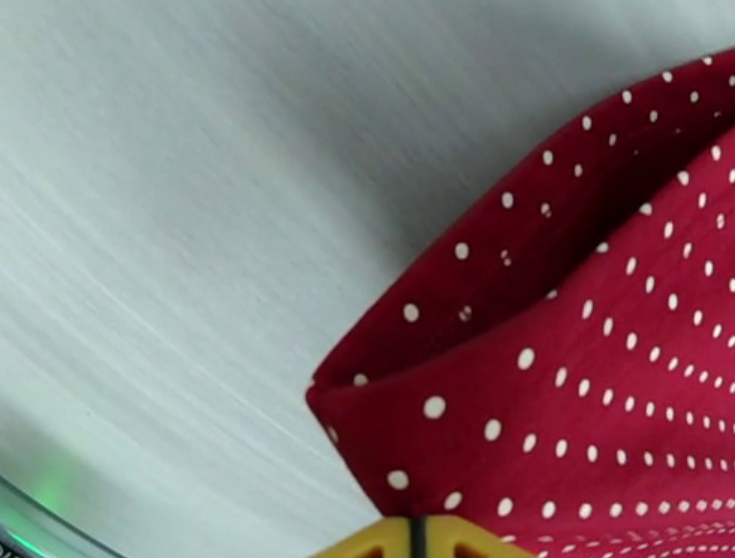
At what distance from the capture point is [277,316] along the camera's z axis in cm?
16.0

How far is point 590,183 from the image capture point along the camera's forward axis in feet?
0.50

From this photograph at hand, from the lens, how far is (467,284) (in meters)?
0.15

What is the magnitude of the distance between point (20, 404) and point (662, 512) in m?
0.21

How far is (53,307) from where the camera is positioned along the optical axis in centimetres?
14.7

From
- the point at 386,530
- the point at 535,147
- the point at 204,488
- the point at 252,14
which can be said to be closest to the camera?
the point at 386,530

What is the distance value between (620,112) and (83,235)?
13.9 centimetres

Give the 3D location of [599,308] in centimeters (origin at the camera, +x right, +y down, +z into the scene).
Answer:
(5.9, 0.8, 15.3)

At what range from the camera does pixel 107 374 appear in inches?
6.17

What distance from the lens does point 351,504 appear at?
18.9cm

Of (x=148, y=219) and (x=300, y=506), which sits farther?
(x=300, y=506)

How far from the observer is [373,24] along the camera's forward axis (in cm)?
13.7

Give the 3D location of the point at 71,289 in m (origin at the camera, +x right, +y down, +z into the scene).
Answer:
(-0.075, 0.003, 0.146)

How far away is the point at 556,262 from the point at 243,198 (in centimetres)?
7.9

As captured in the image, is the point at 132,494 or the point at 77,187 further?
the point at 132,494

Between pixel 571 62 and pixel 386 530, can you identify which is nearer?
pixel 386 530

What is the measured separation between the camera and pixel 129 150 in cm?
13.7

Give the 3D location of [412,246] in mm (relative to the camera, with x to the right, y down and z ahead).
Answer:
(11, -8, 160)

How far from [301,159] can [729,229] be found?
5.03 inches

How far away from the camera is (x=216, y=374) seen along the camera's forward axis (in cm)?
16.3

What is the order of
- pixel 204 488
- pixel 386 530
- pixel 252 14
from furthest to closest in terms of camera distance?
pixel 204 488, pixel 252 14, pixel 386 530

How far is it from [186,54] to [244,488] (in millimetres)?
123

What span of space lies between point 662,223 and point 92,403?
16.1 centimetres
